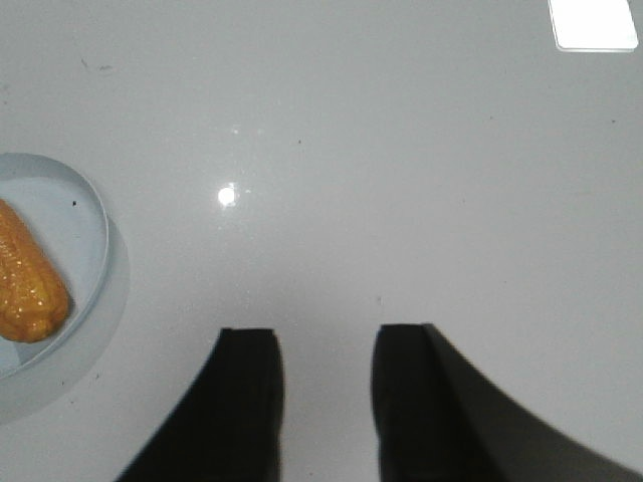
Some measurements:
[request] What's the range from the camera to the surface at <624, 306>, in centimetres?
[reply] Around 34.9 centimetres.
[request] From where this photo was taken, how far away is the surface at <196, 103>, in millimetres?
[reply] It's 440 millimetres away.
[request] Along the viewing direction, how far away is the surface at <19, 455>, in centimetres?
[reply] 32.0 centimetres or so.
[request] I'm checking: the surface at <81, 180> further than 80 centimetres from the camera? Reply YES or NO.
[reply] NO
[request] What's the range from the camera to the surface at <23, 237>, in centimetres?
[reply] Somewhere near 35.2 centimetres.
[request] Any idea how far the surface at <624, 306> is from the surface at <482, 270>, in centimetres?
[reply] About 9.8 centimetres.
